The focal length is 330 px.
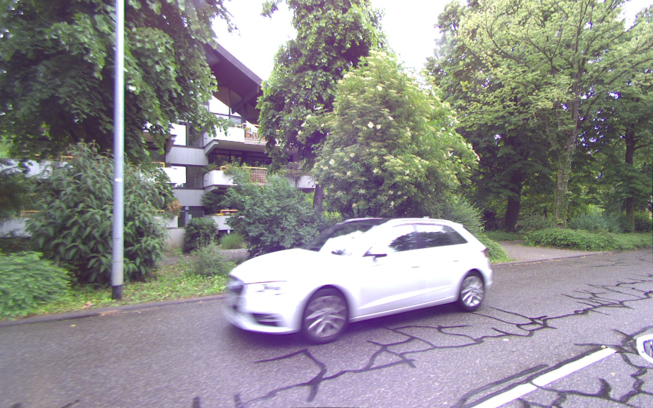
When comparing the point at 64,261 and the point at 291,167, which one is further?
the point at 291,167

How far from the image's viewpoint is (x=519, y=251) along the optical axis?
12919 millimetres

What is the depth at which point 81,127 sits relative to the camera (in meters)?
10.4

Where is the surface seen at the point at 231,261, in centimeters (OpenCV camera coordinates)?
(-259, 143, 893)

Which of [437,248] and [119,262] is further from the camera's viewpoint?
[119,262]

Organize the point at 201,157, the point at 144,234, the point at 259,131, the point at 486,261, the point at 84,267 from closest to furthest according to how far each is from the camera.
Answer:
1. the point at 486,261
2. the point at 84,267
3. the point at 144,234
4. the point at 259,131
5. the point at 201,157

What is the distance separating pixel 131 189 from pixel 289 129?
23.9 feet

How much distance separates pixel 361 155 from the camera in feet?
28.1

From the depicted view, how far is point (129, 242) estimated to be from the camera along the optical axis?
7508 mm

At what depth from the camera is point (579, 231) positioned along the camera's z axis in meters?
15.7

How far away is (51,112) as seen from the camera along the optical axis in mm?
10417

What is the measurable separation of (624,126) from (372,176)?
22130 millimetres

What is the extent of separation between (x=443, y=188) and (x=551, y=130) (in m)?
12.8

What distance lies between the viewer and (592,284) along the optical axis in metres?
6.94

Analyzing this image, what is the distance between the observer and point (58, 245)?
601 centimetres

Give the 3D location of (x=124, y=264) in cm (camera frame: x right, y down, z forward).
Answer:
(-401, 108, 658)

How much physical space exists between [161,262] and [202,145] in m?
16.5

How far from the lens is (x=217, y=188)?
2425cm

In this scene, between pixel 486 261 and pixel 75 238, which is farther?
pixel 75 238

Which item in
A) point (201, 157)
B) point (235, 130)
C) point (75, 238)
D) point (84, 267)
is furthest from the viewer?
point (201, 157)

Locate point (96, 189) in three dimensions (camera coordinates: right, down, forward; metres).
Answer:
(-4.44, -0.31, 6.39)

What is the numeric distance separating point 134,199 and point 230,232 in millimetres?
12284

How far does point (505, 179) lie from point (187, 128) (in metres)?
23.9
